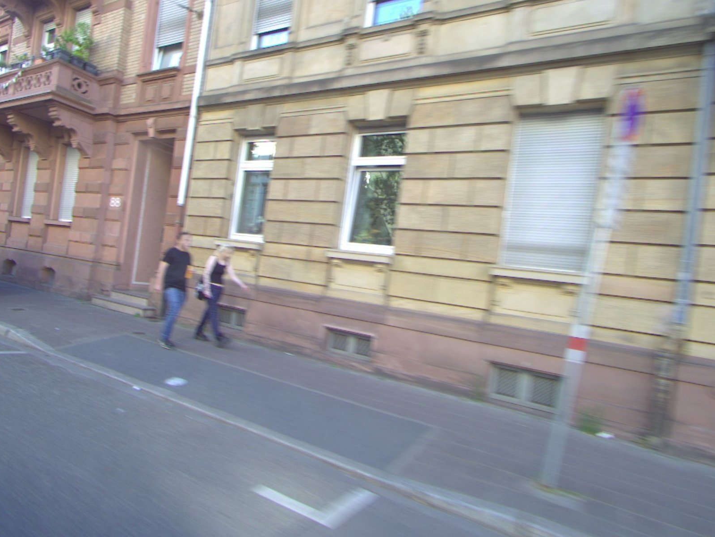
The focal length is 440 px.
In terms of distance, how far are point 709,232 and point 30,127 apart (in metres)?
14.8

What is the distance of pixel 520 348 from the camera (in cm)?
581

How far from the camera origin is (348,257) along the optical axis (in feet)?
23.4

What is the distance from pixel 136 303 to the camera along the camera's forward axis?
979cm

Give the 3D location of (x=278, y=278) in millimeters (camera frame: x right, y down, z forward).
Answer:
(-1448, 179, 7967)

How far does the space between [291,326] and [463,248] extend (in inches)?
127

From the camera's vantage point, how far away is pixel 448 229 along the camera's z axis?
21.3ft

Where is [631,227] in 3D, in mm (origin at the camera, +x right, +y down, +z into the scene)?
(3263, -469, 5401)

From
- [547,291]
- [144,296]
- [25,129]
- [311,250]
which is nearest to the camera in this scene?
[547,291]

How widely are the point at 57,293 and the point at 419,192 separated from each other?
9912 mm

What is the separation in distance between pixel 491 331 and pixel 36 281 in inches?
476

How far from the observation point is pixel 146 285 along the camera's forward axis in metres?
11.2

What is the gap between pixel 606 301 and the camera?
5.44m

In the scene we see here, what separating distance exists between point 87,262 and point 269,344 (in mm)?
6134

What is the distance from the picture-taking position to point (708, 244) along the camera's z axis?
493 cm

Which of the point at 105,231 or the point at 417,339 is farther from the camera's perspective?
the point at 105,231

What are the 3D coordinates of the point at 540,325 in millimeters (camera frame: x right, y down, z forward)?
(2371, 707, 5796)

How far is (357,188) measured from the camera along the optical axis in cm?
794

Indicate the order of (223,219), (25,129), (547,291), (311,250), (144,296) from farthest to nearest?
(25,129), (144,296), (223,219), (311,250), (547,291)

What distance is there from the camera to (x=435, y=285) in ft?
21.4

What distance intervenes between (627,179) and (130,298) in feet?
32.3

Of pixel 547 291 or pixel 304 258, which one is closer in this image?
pixel 547 291

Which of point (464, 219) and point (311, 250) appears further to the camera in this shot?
point (311, 250)
